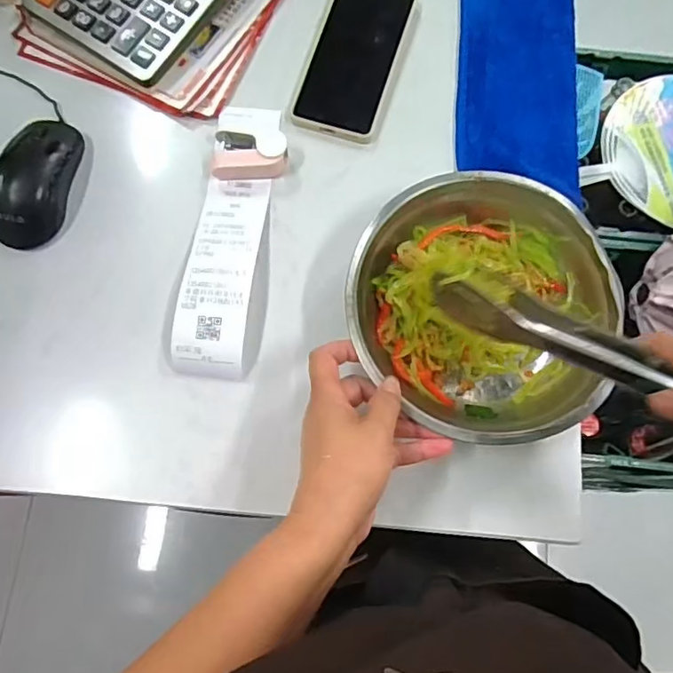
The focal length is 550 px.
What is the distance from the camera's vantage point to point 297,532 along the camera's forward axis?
307 mm

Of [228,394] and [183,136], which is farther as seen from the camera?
[183,136]

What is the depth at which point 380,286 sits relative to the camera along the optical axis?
437 mm

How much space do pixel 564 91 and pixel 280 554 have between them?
0.466 m

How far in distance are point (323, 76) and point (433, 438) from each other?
0.337 m

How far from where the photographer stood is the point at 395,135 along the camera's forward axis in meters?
0.499

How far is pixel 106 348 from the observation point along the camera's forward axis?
1.472ft

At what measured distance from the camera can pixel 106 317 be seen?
454 millimetres

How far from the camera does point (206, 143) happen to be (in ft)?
1.620

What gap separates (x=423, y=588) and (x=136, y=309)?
12.08 inches

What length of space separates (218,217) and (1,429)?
0.242 meters

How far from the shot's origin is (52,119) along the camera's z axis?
497 millimetres

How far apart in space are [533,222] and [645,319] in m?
0.308

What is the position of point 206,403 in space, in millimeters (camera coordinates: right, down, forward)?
(-104, 54, 442)

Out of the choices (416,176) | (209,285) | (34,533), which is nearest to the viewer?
(209,285)

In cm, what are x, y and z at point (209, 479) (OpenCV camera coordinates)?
(-9.9, 11.1, 43.1)

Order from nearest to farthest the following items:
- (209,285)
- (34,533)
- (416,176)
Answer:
(209,285)
(416,176)
(34,533)

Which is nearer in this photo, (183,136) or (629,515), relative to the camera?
(183,136)

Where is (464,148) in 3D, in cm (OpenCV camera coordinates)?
(11.5, -16.8, 49.4)

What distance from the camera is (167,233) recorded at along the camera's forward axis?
0.473m

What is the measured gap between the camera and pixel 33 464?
428 mm

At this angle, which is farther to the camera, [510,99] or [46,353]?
[510,99]

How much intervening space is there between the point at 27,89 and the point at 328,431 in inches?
17.10
